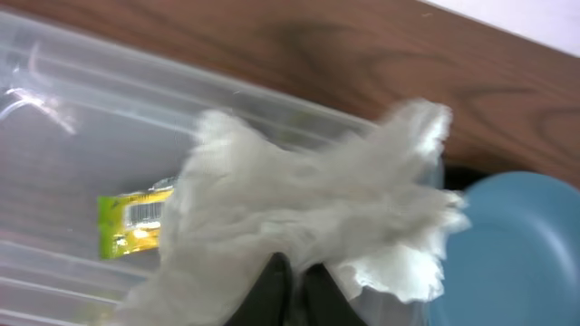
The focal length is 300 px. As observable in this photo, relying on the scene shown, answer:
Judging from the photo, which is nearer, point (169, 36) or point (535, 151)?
point (169, 36)

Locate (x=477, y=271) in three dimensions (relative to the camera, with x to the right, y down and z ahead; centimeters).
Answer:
(16.9, 9.8, 26.6)

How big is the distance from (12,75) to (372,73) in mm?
308

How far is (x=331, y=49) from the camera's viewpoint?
0.29m

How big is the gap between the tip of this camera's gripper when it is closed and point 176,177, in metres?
0.17

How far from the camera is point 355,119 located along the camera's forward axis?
0.28 metres

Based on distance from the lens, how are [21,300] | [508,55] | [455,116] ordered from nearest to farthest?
[21,300]
[455,116]
[508,55]

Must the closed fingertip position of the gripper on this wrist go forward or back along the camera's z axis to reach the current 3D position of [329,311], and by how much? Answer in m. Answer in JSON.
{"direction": "back", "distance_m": 0.036}

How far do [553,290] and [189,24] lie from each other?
419mm

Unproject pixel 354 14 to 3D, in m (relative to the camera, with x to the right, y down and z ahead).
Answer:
(0.065, -0.155, 0.304)

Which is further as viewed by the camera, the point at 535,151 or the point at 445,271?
the point at 535,151

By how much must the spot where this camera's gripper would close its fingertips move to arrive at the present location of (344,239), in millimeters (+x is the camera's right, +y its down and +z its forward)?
(16, -12, -10)

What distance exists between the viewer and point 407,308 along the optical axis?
249mm

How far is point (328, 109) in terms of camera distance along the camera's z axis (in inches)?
10.89

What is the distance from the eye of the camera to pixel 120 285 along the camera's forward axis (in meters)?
0.22

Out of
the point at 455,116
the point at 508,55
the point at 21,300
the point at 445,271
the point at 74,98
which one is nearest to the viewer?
the point at 21,300

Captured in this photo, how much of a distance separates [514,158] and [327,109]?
0.669 feet

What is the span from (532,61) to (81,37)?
0.46 m

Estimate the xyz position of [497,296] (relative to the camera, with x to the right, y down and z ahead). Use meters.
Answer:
(0.186, 0.121, 0.265)

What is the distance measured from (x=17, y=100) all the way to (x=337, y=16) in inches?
11.44

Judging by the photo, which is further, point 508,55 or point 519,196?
point 508,55

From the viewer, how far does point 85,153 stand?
0.23 metres

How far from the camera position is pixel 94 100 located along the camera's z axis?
9.49 inches

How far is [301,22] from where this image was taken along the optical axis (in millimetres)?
291

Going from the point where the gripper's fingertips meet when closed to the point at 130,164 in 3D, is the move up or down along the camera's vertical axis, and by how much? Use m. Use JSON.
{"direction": "up", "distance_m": 0.033}

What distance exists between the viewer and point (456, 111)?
0.30m

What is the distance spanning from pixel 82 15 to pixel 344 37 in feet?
0.79
